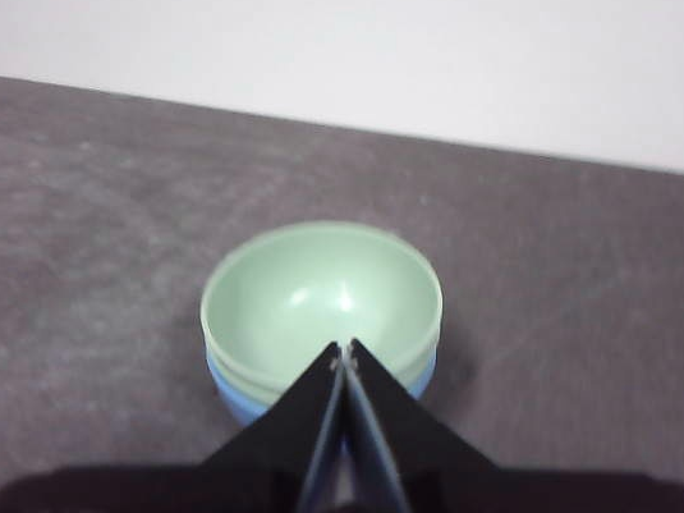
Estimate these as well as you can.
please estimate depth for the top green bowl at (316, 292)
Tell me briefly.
Somewhere near 392 millimeters.
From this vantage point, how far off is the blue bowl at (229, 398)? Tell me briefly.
Around 307 millimeters.
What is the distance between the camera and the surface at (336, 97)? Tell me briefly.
Roughly 780 millimeters.
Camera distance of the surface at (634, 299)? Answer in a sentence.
The surface at (634, 299) sits about 481 millimeters away.
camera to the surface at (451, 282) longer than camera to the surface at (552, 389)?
yes
